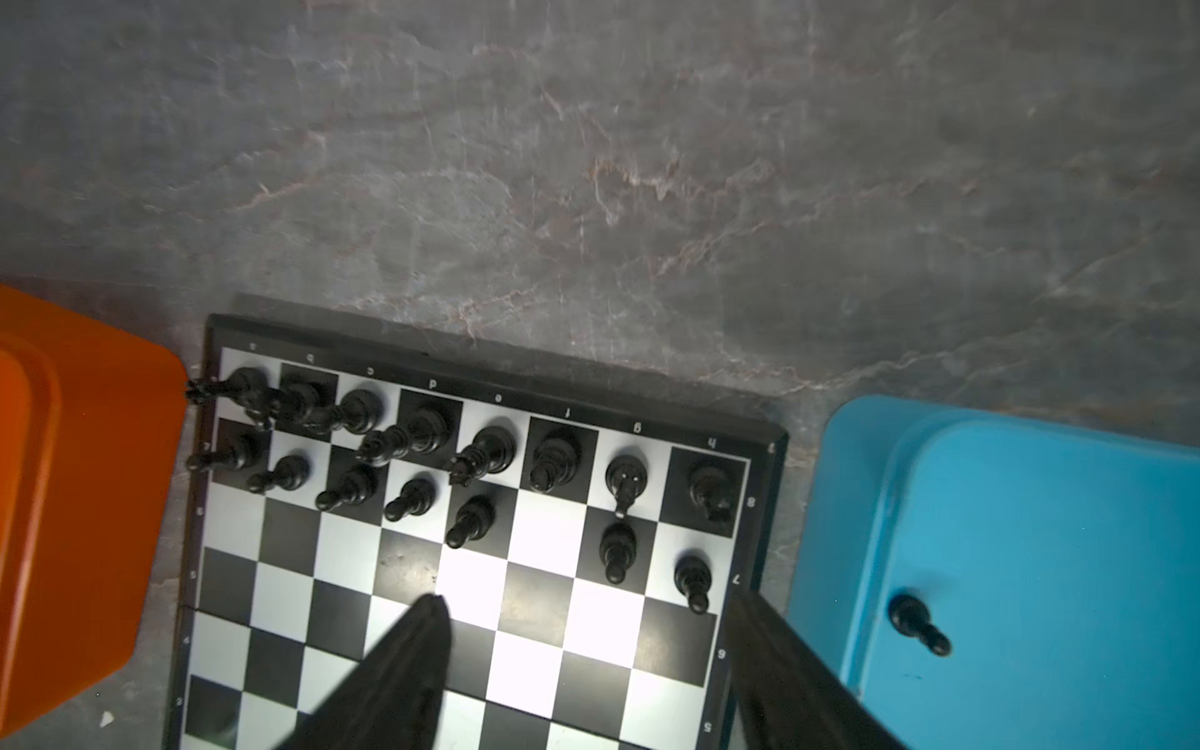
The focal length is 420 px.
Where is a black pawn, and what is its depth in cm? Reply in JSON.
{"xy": [477, 514], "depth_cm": 18.3}
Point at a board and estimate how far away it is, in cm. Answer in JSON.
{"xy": [585, 662], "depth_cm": 18.7}
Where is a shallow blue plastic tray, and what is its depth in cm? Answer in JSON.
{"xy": [1035, 524], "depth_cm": 17.3}
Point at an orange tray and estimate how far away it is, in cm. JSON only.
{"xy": [94, 407], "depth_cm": 18.8}
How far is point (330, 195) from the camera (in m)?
0.213
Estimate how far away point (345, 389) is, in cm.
19.8
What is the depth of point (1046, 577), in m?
0.173
